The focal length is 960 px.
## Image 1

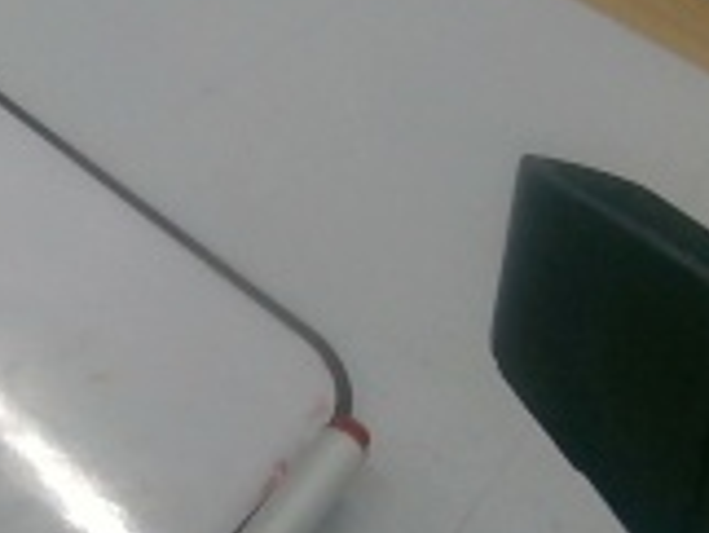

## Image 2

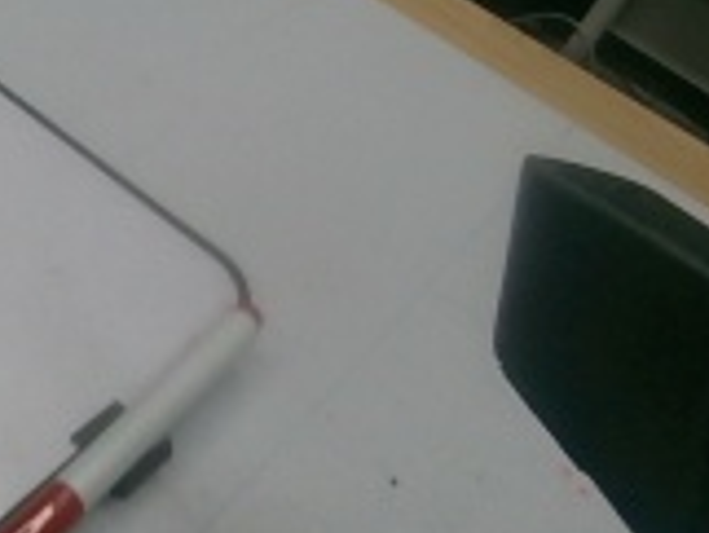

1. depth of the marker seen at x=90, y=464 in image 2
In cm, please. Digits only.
20.8
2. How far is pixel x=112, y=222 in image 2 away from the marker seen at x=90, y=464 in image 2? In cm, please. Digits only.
8.8
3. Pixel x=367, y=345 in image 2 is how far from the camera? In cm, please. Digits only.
28.8
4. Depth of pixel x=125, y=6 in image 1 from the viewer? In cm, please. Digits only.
28.7
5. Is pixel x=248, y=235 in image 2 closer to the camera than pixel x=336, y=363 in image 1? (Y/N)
N
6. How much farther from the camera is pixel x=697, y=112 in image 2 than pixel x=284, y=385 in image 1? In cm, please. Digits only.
145.2
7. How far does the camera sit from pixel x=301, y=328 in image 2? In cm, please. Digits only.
28.1
